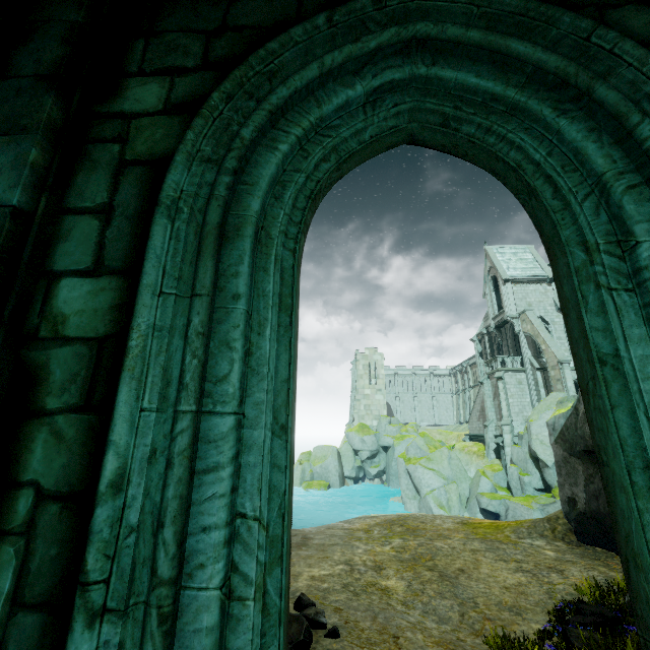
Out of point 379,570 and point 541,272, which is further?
point 541,272

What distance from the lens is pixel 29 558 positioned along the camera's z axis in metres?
0.98

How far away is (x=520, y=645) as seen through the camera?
17.0ft

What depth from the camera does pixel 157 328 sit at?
1.19 meters

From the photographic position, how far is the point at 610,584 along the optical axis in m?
6.99

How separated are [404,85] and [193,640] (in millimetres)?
2582

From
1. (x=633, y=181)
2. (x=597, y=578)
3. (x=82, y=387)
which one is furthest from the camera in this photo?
(x=597, y=578)

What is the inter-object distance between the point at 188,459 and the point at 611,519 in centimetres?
164

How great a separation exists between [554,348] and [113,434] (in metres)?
34.6

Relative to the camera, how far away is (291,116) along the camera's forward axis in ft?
5.50

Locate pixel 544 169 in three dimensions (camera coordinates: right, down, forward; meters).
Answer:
(1.10, -0.78, 1.63)

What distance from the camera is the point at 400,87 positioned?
180 centimetres

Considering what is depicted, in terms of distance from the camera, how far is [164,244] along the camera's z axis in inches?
50.1

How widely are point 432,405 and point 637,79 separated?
7033cm

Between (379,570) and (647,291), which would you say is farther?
(379,570)

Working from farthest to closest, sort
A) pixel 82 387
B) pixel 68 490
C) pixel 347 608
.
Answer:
pixel 347 608 → pixel 82 387 → pixel 68 490

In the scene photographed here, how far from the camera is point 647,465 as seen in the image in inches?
47.7

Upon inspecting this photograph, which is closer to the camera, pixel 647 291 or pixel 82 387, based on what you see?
pixel 82 387

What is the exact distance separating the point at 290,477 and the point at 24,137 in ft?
5.83

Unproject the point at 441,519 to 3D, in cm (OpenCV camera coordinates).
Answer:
(441, 737, 1232)

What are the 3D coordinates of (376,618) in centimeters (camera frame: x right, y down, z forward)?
(91, 517, 574)

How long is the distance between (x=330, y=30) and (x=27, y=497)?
2332 millimetres

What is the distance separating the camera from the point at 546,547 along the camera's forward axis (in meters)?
9.18
